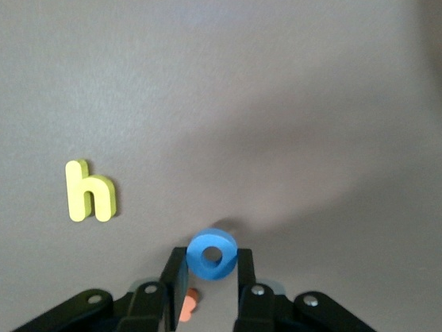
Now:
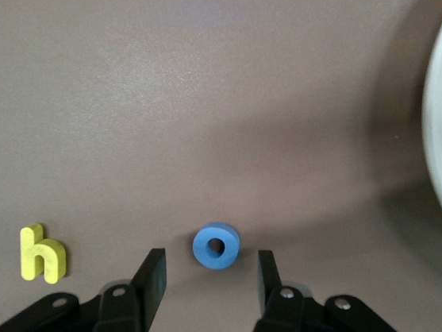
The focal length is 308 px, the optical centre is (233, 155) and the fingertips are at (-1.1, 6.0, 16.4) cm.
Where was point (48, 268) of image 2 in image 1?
[99, 204]
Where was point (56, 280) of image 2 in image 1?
[108, 218]
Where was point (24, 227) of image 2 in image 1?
[70, 161]
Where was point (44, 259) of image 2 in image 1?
[93, 195]
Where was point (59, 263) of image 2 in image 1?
[110, 197]
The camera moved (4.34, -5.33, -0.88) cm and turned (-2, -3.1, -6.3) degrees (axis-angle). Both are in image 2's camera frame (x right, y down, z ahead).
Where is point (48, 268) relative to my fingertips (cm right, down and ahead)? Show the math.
In image 1: (99, 204)
Lens distortion: small
Corrected for the turn = (99, 204) rotated by (2, 3.1, 6.3) degrees = (115, 178)
Parallax in y = 178 − 268 = -90 px
Pixels from centre = 178 − 155 = 23 px
Depth = (focal length × move down − pixels from centre × move ahead) ÷ parallax = (308 × (-5.33) − 23 × (-0.88)) ÷ (-90) = (-1641.64 − (-20.24)) ÷ (-90) = -1621.4 ÷ (-90) = 18.0 cm
Right of the camera = (x − centre x) × depth ÷ focal length = (48 − 233) × 18.0 ÷ 308 = -10.8 cm
Down from the camera = (y − centre y) × depth ÷ focal length = (268 − 155) × 18.0 ÷ 308 = 6.6 cm
From the fingertips = (right, down, depth) − fingertips = (-10.8, 6.6, 18.0) − (-1.1, 6.0, 16.4) = (-9.7, 0.6, 1.6) cm
Would closing now pinch that exact spot? no
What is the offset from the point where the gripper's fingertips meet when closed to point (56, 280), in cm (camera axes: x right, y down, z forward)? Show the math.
In image 1: (108, 218)
Lens distortion: small
Corrected for the turn = (108, 218) rotated by (2, 3.1, 6.3) degrees = (122, 193)
Parallax in y = 193 − 280 = -87 px
Pixels from centre = 193 − 155 = 38 px
Depth = (focal length × move down − pixels from centre × move ahead) ÷ parallax = (308 × (-5.33) − 38 × (-0.88)) ÷ (-87) = (-1641.64 − (-33.44)) ÷ (-87) = -1608.2 ÷ (-87) = 18.5 cm
Right of the camera ≈ -10.8 cm
Down from the camera ≈ 7.6 cm
From the fingertips = (right, down, depth) − fingertips = (-10.8, 7.6, 18.5) − (-1.1, 6.0, 16.4) = (-9.7, 1.6, 2.1) cm
Would closing now pinch that exact spot? no
